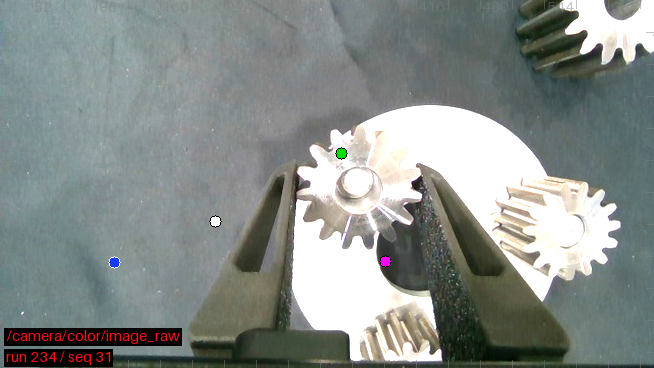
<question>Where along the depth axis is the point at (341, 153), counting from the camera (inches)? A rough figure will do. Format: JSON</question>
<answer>{"estimate_in": 4}</answer>
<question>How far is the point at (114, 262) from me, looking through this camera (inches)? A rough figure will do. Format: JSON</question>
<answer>{"estimate_in": 7}</answer>
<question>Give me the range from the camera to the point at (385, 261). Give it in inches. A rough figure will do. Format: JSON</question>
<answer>{"estimate_in": 7}</answer>
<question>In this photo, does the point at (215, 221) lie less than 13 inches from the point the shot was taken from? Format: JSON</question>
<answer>{"estimate": true}</answer>
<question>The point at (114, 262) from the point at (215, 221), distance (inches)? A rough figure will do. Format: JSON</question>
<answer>{"estimate_in": 2}</answer>
